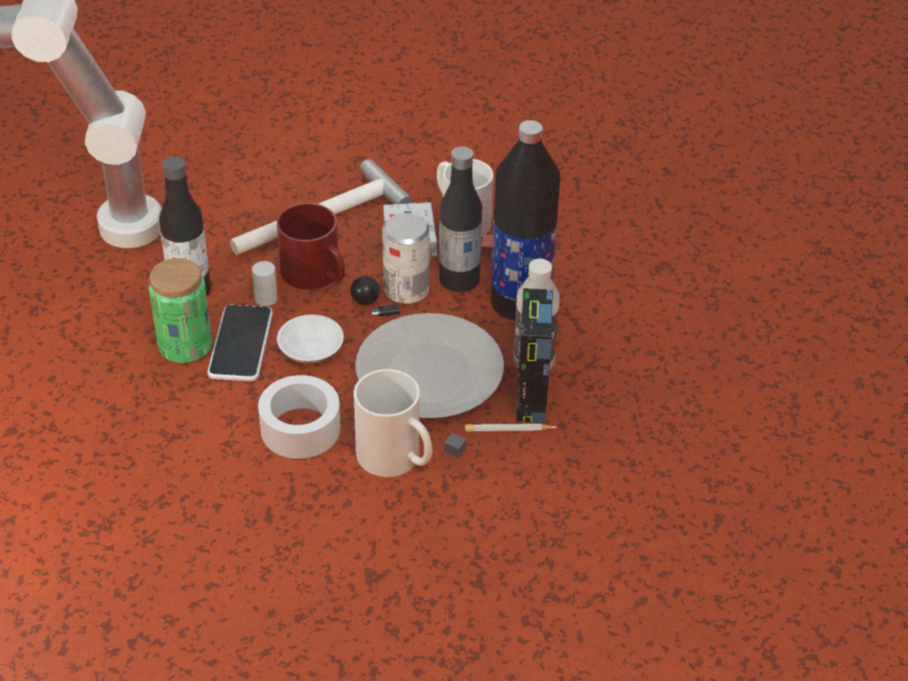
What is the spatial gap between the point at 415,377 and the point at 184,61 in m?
0.855

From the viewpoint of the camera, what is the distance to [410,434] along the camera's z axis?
211.1 centimetres

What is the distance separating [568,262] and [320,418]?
0.507 metres

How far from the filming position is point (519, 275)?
2.302m

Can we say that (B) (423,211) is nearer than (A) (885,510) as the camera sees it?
No

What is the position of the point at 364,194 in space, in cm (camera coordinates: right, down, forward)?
(-13.7, -22.3, 253.1)

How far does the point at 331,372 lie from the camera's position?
2.283 m

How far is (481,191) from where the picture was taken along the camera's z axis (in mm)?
2431

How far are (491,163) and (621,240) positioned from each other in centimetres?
26.6

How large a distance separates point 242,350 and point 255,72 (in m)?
0.681

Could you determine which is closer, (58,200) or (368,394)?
(368,394)

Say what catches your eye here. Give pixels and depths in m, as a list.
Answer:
- bottle (522, 216): 2.228 m
- phone (240, 342): 2.312 m

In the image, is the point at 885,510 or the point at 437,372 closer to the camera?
the point at 885,510

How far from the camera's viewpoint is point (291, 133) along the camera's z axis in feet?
8.768

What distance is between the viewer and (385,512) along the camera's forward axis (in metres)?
2.106

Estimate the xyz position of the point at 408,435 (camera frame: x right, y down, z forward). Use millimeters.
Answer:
(-58, 122, 2109)

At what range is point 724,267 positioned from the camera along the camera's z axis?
245.3 centimetres

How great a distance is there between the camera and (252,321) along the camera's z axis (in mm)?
2343
